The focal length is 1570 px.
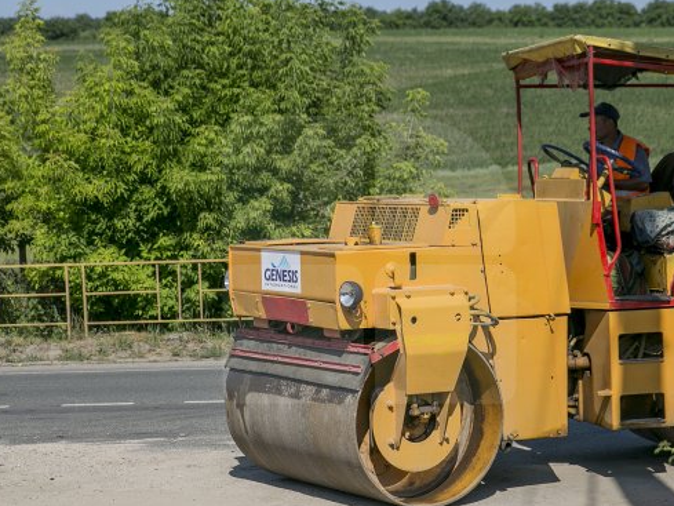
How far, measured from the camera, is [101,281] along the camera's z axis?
21977 millimetres

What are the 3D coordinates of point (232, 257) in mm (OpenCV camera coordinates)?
(-705, 28, 10603)

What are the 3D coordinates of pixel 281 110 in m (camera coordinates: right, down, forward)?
(-0.79, -2.02, 22.45)

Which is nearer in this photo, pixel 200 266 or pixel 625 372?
pixel 625 372

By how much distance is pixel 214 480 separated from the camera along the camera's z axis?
10583 mm

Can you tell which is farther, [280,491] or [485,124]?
[485,124]

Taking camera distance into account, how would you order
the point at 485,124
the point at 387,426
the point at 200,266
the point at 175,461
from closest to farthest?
1. the point at 387,426
2. the point at 175,461
3. the point at 200,266
4. the point at 485,124

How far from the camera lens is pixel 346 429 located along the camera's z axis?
917cm

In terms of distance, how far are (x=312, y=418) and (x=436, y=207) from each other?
1.54 metres

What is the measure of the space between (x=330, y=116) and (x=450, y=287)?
14.3 m

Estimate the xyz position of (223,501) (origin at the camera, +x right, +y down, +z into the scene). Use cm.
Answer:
(-71, 156, 991)

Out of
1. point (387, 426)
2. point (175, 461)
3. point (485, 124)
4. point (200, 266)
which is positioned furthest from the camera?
point (485, 124)

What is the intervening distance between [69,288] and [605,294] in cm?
1346

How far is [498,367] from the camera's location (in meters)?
9.63

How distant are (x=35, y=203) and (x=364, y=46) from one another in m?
5.70

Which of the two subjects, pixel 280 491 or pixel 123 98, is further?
pixel 123 98

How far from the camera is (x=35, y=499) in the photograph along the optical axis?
10066 millimetres

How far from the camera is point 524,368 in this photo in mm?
9710

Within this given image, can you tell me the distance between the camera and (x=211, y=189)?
70.9ft

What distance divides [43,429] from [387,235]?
4.36m

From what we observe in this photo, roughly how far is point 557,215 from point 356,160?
12.5 metres

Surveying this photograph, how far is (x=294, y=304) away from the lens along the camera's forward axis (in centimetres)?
977

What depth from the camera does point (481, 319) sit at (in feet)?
31.2
